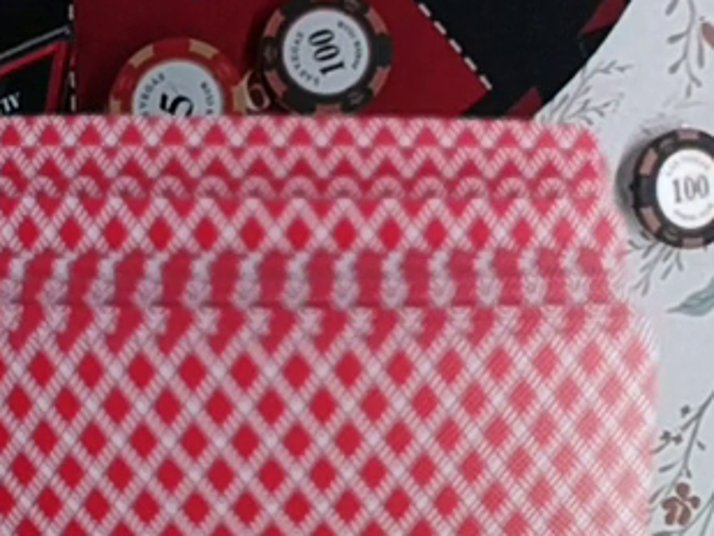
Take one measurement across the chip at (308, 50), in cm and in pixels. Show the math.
True size ≈ 4.0 cm
Endpoints: (259, 50), (391, 50)
Size in the image = 391 - 259 = 132 px
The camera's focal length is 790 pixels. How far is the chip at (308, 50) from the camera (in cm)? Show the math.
Distance from the camera = focal length * true size / size in the image = 790 * 4.0 / 132 = 23.9 cm
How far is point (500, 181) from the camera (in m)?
0.069
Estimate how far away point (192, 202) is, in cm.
6.7
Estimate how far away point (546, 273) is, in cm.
6.3
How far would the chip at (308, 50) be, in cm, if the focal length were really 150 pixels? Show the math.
Distance from the camera = focal length * true size / size in the image = 150 * 4.0 / 132 = 4.5 cm
